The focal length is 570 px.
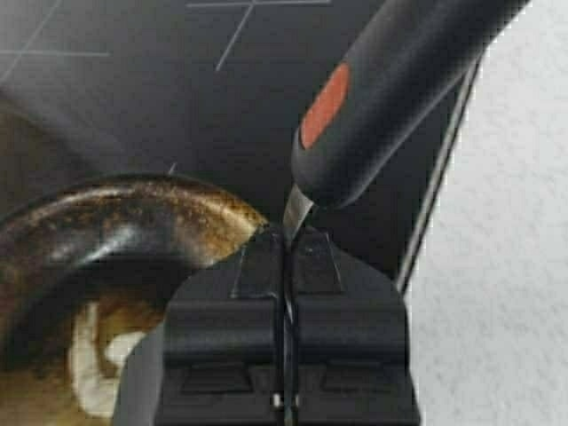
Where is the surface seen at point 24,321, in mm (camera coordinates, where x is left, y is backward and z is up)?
(161, -319, -69)

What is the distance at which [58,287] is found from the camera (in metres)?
0.33

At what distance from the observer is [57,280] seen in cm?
32.9

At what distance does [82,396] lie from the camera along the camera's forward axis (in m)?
0.29

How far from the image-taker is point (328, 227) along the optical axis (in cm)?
31.7

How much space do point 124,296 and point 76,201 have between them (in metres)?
0.07

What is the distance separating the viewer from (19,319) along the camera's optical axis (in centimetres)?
32.0

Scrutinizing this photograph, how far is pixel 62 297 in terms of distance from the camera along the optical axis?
12.69 inches

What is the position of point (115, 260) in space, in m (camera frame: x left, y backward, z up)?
(0.111, -0.326, -0.035)

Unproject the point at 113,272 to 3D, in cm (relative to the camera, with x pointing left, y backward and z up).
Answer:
(11.1, -32.3, -4.1)

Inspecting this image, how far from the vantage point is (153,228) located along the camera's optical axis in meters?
0.33

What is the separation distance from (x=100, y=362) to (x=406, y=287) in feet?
0.54

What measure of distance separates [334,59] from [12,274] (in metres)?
0.24

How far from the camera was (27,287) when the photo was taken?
0.33 metres

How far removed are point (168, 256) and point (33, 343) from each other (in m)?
0.09

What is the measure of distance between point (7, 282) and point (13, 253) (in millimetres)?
17

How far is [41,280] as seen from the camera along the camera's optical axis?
328mm
